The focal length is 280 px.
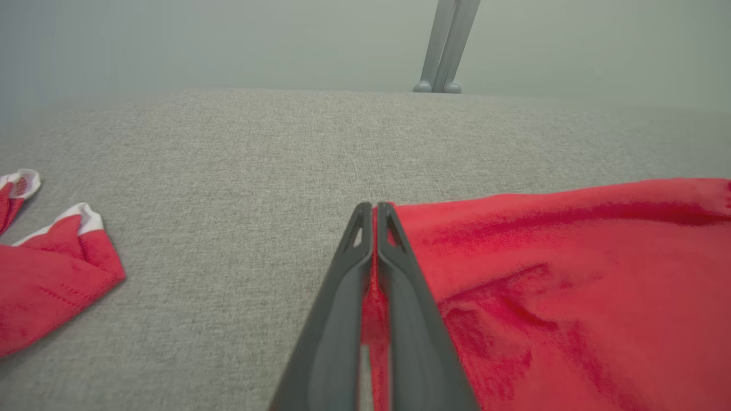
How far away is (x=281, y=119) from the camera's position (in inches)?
9.25

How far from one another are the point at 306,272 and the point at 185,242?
0.225 feet

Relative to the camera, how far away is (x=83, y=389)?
10.2 centimetres

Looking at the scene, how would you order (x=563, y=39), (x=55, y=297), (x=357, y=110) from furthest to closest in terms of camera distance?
(x=563, y=39)
(x=357, y=110)
(x=55, y=297)

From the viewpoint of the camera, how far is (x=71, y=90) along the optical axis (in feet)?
1.686

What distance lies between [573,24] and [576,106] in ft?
1.191

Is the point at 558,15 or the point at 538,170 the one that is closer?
the point at 538,170

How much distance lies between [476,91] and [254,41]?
0.467 meters

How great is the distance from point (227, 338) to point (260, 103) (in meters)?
0.202

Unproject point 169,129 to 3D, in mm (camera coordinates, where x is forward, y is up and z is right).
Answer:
(215, 52, -153)

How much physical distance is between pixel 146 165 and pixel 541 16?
664 mm

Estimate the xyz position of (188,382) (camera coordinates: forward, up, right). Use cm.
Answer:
(10.8, -7.5, -7.1)

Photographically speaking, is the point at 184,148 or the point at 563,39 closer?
the point at 184,148

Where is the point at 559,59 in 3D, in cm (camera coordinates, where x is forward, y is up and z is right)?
(57.8, 29.1, 41.5)

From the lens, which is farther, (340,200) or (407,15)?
(407,15)

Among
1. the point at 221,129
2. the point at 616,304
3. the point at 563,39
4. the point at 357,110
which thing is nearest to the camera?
the point at 616,304

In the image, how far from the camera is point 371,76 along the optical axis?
568 millimetres

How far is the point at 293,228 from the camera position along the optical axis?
0.158 m

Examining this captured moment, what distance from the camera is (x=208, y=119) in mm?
228

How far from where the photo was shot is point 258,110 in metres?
0.243

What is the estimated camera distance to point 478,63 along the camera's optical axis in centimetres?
57.1

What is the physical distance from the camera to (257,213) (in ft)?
0.536

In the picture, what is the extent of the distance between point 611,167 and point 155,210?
0.334 metres
